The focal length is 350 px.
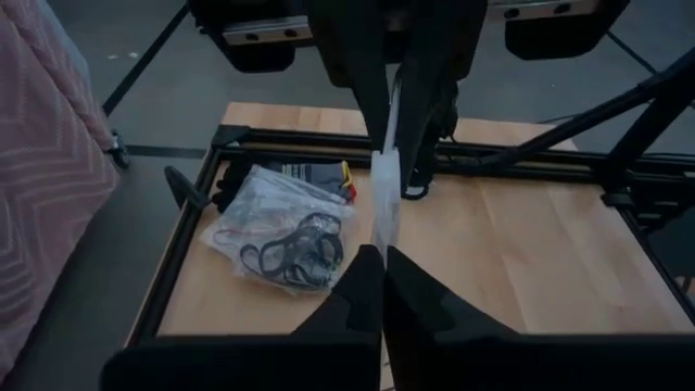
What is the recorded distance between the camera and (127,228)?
1334 millimetres

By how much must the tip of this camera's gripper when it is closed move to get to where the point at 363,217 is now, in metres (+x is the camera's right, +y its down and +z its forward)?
(0.012, 0.012, 0.460)

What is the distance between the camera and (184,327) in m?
0.43

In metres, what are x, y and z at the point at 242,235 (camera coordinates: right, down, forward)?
(-0.156, 0.053, 0.511)

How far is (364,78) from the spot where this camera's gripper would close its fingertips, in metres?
0.07

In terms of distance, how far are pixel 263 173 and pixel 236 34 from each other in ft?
1.35

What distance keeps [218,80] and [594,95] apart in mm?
2481

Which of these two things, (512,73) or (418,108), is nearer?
(418,108)

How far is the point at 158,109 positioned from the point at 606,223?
2106 mm

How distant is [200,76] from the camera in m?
2.21

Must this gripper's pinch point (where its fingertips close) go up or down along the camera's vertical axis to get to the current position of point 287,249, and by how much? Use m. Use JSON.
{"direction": "down", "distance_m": 0.050}

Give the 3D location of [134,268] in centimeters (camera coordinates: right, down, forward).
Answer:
(-75.6, 24.6, 122.2)

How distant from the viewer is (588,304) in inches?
19.43

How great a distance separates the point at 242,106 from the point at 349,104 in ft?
4.67

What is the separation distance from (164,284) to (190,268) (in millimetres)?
39

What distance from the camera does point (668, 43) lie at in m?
2.90

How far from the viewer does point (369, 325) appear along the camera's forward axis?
2.37 inches

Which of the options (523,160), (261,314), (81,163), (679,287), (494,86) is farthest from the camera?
(494,86)

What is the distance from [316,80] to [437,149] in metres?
1.76

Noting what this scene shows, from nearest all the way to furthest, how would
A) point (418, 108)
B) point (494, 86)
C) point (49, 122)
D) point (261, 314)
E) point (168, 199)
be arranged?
point (418, 108)
point (261, 314)
point (49, 122)
point (168, 199)
point (494, 86)

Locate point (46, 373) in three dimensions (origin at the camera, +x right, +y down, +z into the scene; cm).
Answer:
(-86.1, 49.5, 98.7)

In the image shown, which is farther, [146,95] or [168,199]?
[146,95]

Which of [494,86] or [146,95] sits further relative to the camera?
[494,86]

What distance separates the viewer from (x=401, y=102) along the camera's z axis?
0.448ft

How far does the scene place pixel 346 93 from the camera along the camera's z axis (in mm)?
2189

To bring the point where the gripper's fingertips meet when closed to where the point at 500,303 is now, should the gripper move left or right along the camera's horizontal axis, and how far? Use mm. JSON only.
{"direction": "right", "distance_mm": 199}

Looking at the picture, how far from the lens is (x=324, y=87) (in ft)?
7.28
